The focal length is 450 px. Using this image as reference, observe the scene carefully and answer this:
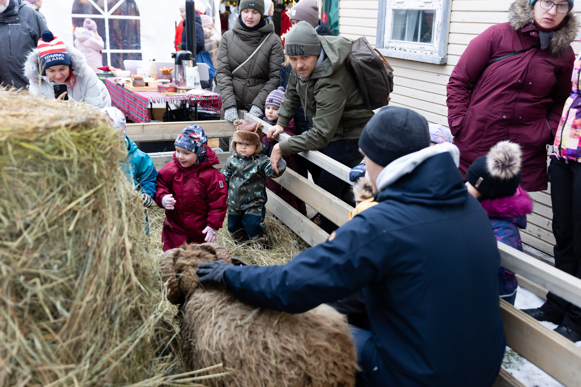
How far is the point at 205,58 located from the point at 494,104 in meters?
7.22

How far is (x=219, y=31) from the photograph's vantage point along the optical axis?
35.9 feet

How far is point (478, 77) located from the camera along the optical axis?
11.7 ft

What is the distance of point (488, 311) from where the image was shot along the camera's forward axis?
67.7 inches

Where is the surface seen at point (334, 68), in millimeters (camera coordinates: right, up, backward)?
(351, 989, -3590)

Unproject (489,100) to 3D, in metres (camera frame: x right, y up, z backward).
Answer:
(1.51, 0.70, -3.43)

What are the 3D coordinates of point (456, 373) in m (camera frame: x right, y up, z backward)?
(0.61, -0.66, -1.66)

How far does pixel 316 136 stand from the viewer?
371cm

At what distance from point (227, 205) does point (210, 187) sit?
1.00 ft

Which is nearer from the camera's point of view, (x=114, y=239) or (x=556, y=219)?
(x=114, y=239)

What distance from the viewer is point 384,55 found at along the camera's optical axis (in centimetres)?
650

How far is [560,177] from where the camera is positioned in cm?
310

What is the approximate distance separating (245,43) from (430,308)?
420 cm

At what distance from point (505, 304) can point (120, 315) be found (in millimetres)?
1621

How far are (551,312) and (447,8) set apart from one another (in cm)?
358

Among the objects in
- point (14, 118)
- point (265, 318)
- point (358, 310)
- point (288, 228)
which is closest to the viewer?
point (14, 118)

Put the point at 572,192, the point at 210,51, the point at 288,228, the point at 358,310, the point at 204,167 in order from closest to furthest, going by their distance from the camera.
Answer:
the point at 358,310
the point at 572,192
the point at 204,167
the point at 288,228
the point at 210,51

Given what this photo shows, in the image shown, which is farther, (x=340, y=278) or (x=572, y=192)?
(x=572, y=192)

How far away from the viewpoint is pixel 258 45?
5.14 m

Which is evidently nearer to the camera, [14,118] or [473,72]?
[14,118]

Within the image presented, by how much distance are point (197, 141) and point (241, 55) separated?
1858 millimetres

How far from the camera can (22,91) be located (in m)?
2.15

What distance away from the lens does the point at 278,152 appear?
12.6ft
